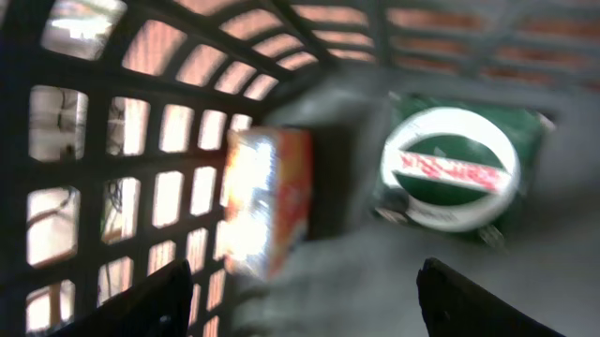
**I'd like to know how much farther pixel x=379, y=256 is than pixel x=434, y=192 from where the camera is.
A: 3.5 centimetres B: 1.9 centimetres C: 0.6 centimetres D: 1.0 centimetres**
A

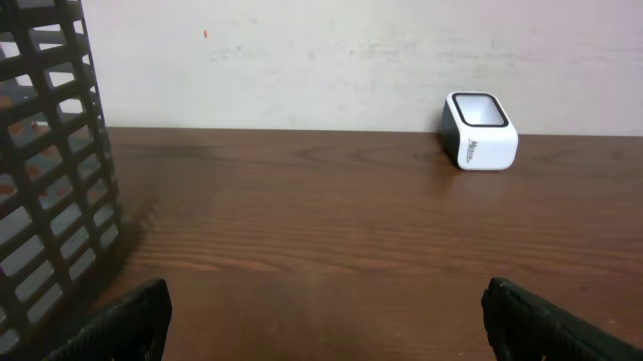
**I'd like to know how much farther pixel x=581, y=83 is than pixel x=141, y=206 from where the camera is.
A: 72.3 centimetres B: 33.7 centimetres C: 7.3 centimetres D: 15.7 centimetres**
D

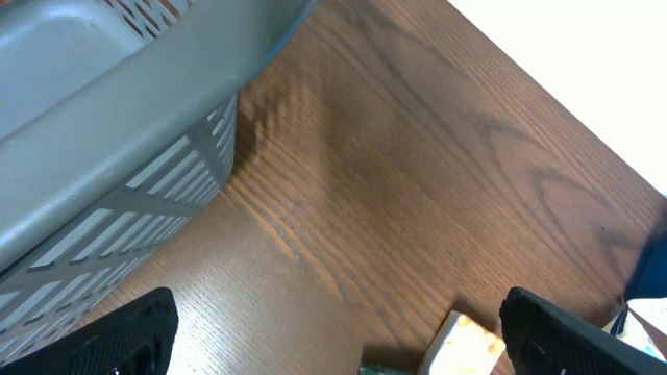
**I'd like to know how much farther pixel x=542, y=53 is than pixel x=241, y=288 from where the camera is.
A: 6.7 centimetres B: 16.5 centimetres C: 4.3 centimetres D: 10.5 centimetres**
A

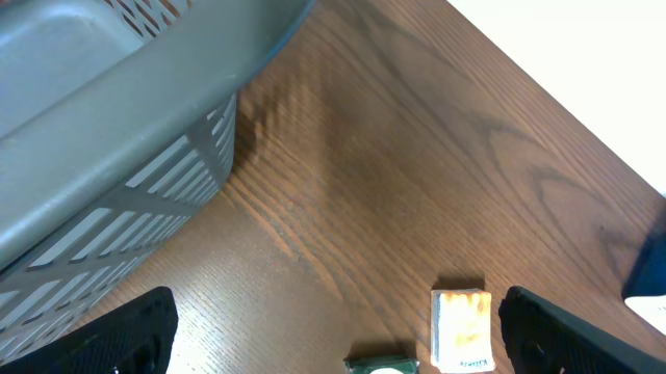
**I'd like to know how much farther pixel x=485, y=20 is than pixel x=295, y=169 from where the camera is.
A: 6.2 centimetres B: 3.1 centimetres**
A

